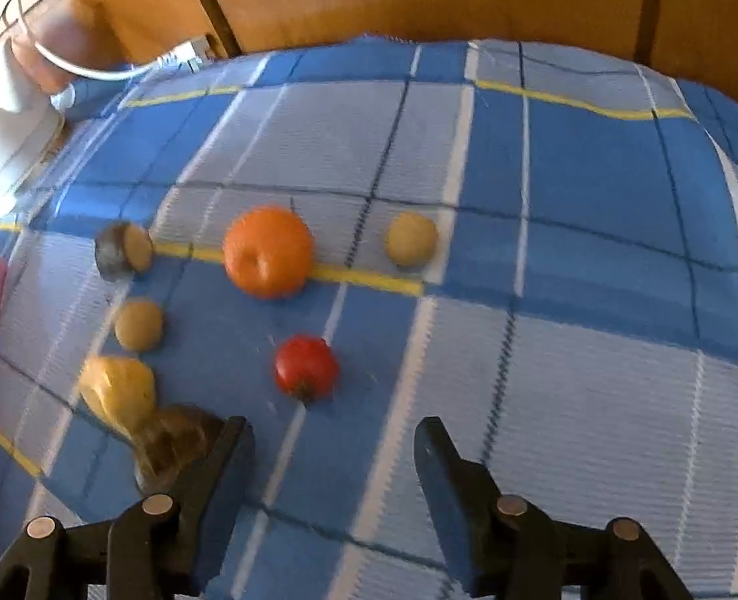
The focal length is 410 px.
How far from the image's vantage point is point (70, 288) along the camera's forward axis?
220 mm

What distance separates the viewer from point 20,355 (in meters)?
0.201

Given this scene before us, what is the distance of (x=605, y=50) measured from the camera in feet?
0.829

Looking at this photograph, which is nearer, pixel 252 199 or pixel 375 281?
pixel 375 281

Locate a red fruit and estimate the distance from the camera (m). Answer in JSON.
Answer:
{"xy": [305, 368], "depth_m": 0.151}

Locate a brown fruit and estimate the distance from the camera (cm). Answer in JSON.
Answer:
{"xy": [172, 440], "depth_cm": 14.1}

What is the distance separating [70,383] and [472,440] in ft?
0.706

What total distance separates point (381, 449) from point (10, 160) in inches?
17.35

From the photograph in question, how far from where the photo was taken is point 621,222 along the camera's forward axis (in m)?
0.177

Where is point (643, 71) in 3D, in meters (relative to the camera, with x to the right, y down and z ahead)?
(0.212, -0.173, 0.221)

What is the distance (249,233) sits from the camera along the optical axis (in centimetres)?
16.8

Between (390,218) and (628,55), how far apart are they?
10.80 inches

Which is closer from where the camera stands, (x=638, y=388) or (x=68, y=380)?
(x=638, y=388)

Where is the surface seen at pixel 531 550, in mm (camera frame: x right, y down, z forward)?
(32, 46, 61)

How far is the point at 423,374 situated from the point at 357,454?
0.042m

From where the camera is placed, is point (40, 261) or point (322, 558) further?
point (40, 261)

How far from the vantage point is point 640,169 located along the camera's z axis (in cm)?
18.9

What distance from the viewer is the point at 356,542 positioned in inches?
5.26

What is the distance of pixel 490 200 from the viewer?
0.195 meters

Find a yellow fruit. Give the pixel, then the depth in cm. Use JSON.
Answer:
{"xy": [119, 391], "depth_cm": 15.0}
